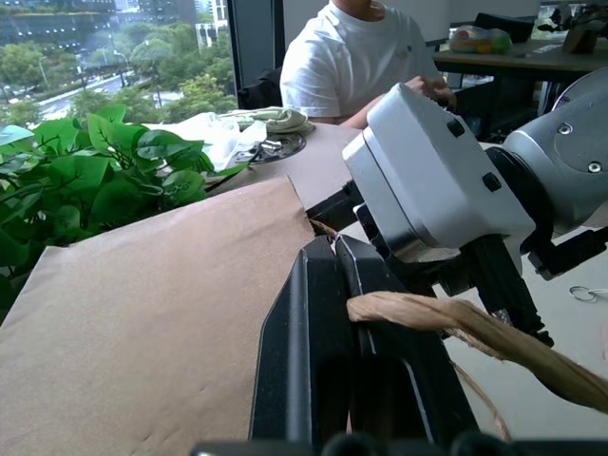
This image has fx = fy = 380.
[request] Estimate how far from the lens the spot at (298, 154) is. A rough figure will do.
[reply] 27 in.
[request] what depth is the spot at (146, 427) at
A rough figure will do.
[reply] 4 in.
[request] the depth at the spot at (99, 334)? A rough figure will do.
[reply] 6 in.
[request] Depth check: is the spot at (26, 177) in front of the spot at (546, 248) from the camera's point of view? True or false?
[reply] False.
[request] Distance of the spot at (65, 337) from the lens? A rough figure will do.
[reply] 6 in.
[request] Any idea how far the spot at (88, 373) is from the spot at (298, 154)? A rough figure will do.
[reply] 23 in.
